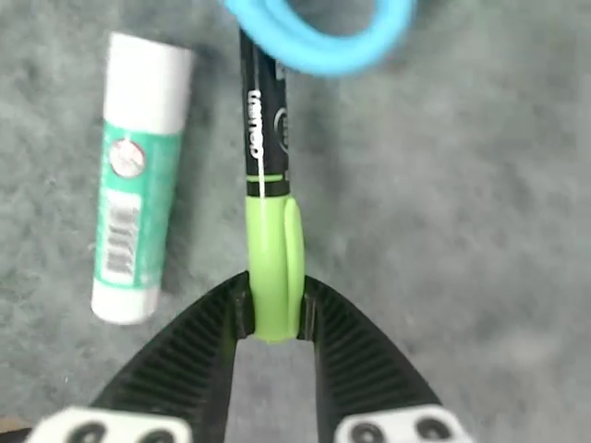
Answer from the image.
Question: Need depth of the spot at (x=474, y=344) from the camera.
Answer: 165 millimetres.

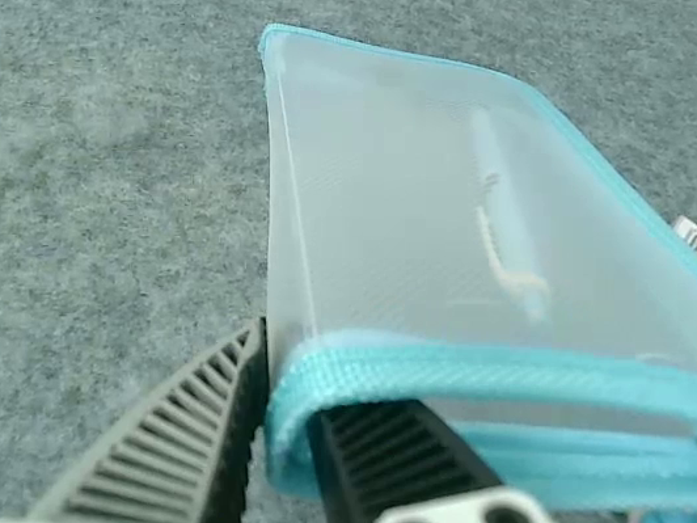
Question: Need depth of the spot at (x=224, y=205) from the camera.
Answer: 226 millimetres.

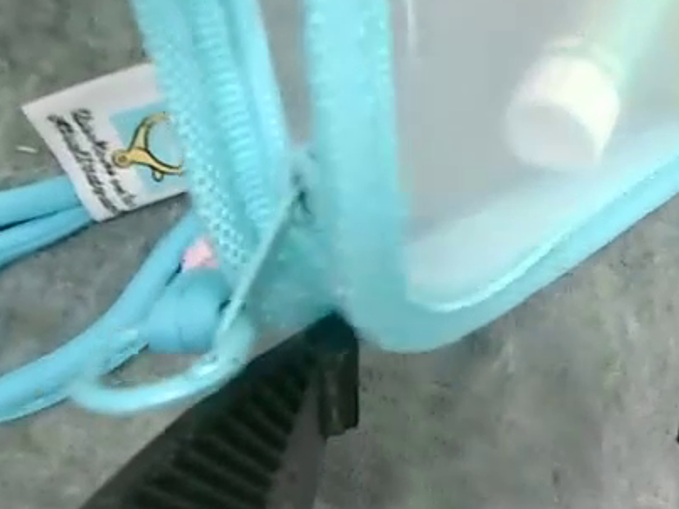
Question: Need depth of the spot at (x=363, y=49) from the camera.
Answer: 90 millimetres.

